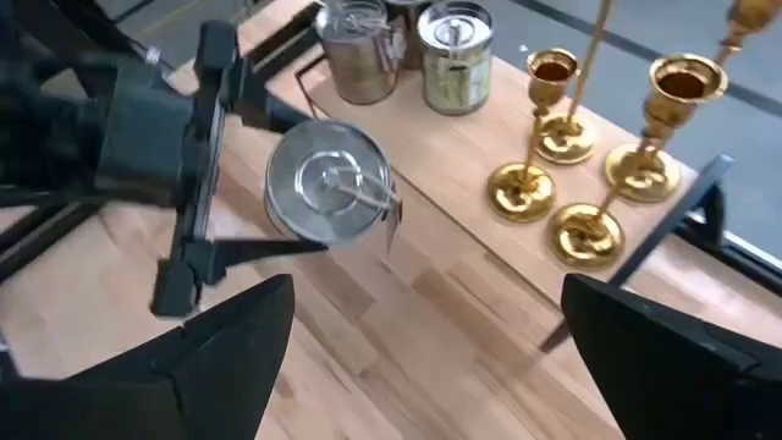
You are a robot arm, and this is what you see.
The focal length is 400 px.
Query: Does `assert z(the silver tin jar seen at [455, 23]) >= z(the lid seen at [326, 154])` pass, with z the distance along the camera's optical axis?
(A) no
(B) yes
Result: (B)
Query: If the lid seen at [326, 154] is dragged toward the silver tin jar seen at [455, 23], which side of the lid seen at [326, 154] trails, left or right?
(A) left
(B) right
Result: (A)
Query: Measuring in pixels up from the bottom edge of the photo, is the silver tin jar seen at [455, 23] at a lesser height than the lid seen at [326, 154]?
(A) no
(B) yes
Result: (A)
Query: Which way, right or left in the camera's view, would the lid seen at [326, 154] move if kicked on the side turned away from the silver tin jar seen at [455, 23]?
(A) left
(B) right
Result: (B)
